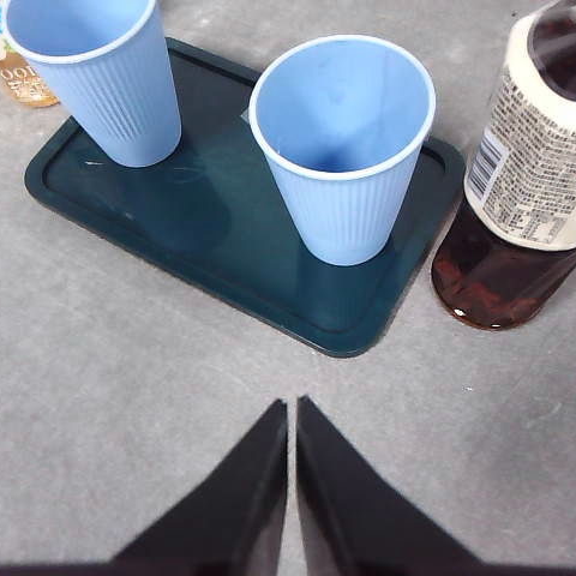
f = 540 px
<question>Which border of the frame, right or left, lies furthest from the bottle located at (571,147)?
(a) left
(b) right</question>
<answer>(a)</answer>
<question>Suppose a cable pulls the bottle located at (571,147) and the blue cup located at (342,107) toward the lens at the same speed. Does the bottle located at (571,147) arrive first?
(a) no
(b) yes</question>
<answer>(b)</answer>
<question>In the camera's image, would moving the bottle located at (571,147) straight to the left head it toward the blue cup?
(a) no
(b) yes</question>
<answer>(b)</answer>
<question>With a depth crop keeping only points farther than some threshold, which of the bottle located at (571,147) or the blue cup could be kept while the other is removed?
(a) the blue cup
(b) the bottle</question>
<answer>(a)</answer>
